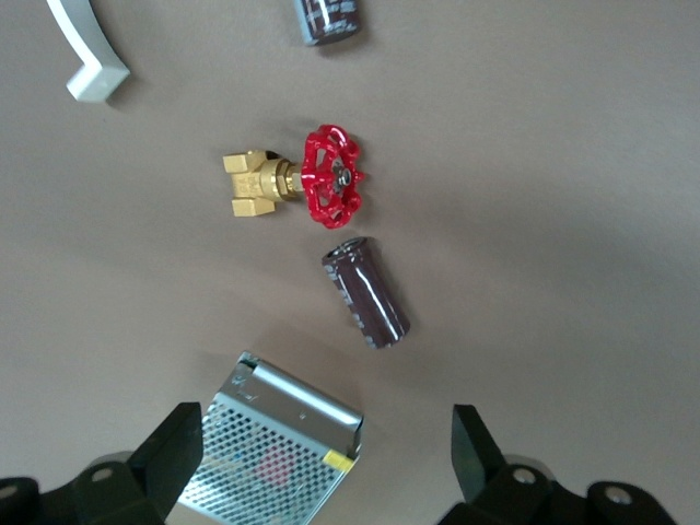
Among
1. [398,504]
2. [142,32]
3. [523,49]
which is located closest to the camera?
[523,49]

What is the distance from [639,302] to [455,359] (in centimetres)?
11.3

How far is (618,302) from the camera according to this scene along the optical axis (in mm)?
249

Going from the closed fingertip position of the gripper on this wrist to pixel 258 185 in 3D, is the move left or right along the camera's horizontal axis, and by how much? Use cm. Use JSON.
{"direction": "left", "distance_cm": 4.1}

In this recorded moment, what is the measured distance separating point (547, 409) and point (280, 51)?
10.81 inches

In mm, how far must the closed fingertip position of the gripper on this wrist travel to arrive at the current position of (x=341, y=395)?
137

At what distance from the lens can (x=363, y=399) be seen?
298mm

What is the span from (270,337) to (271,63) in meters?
0.17

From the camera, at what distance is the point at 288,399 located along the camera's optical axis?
0.29 m

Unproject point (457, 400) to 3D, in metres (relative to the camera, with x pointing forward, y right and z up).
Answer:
(0.287, 0.071, -0.091)

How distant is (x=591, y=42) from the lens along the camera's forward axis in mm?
205

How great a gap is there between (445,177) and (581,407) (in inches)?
6.99

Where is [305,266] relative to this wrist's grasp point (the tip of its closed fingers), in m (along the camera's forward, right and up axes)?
(0.103, -0.020, 0.063)

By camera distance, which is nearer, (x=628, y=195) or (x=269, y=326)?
(x=628, y=195)

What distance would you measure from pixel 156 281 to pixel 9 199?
4.30 inches

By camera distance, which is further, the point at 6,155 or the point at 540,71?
the point at 6,155

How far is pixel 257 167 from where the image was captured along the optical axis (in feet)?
0.75

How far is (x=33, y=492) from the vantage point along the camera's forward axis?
0.324ft

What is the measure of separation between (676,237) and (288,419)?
252 millimetres

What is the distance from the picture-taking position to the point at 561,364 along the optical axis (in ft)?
0.88

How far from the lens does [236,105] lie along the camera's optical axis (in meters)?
0.24

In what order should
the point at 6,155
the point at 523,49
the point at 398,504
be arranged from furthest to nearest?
the point at 398,504 > the point at 6,155 > the point at 523,49

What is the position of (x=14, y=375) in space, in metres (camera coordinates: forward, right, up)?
(0.332, -0.267, -0.086)

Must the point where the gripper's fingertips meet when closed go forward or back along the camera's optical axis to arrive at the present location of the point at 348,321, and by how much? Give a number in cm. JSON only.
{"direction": "forward", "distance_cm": 11.3}

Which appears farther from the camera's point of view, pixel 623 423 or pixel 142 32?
pixel 623 423

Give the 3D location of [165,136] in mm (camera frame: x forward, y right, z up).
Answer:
(249, -111, 78)

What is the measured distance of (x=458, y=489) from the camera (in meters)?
0.32
